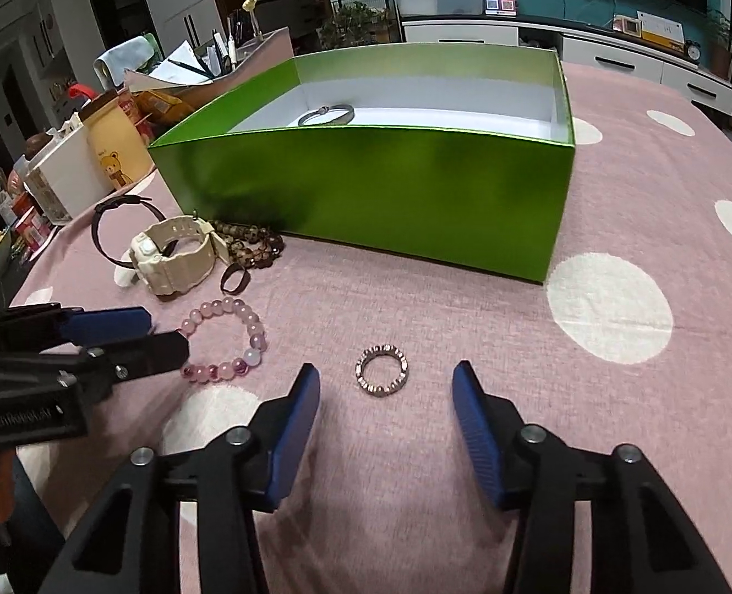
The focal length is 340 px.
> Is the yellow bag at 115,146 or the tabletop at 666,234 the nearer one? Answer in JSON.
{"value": "tabletop"}
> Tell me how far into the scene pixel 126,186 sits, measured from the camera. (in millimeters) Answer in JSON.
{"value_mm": 351}
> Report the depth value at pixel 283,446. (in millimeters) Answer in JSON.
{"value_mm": 80}
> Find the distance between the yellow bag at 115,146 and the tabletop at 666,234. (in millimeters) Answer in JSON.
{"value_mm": 568}
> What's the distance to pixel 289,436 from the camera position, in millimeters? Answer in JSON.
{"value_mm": 85}
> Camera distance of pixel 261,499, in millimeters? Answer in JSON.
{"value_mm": 65}
